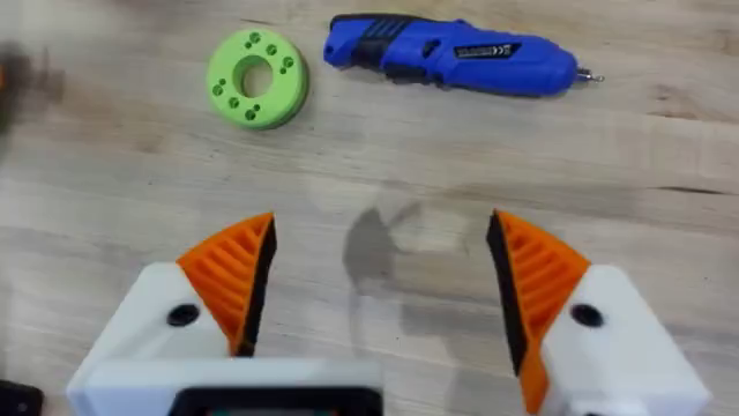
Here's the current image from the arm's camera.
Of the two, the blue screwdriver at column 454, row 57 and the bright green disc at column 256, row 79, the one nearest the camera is the blue screwdriver.
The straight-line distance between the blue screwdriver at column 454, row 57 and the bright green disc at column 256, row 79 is 18 cm.
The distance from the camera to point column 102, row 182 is 41 cm.
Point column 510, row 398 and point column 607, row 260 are 14 cm apart.
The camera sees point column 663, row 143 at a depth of 35 cm.
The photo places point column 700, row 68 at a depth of 35 cm.
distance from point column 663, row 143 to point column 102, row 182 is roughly 51 cm
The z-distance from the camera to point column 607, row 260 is 35 cm.
